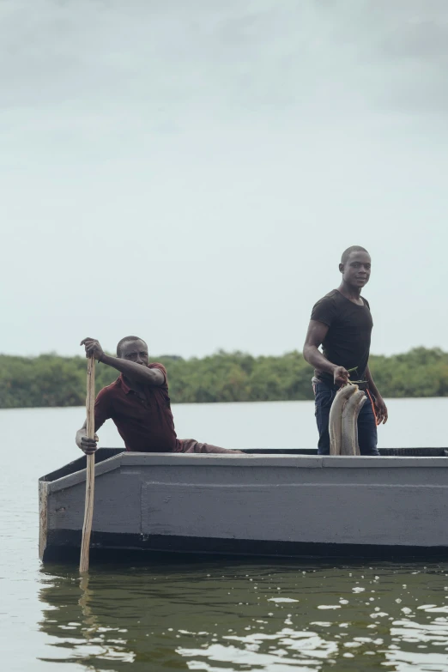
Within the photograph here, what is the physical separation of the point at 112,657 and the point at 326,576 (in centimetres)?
233

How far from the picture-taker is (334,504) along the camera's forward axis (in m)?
7.49

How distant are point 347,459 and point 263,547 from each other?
98 cm

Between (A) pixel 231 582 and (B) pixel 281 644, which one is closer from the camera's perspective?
(B) pixel 281 644

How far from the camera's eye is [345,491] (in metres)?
7.46

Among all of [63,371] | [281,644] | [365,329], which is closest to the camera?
[281,644]

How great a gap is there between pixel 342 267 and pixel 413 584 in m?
2.53

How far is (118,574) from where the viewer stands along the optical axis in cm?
768

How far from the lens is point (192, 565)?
7840 millimetres

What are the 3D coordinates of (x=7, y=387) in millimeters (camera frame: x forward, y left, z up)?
(65375, 13983, -3323)

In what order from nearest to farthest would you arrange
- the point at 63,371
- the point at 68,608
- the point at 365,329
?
the point at 68,608, the point at 365,329, the point at 63,371

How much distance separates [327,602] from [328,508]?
3.32 feet

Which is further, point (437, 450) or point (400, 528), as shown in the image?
point (437, 450)

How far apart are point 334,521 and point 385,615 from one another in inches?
52.9

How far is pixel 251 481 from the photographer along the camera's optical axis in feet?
24.7

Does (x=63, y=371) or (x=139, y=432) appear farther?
(x=63, y=371)

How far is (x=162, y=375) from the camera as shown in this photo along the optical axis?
25.7ft

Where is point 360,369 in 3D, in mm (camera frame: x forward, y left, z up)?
(8141, -1100, -269)

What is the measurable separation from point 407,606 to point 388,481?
3.84 ft

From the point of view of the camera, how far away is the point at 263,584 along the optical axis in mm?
7156

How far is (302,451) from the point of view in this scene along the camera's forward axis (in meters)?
8.93

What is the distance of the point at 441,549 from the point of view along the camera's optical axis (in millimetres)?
7547

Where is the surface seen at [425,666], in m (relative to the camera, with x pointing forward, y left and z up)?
(5.17, -1.03, -1.69)
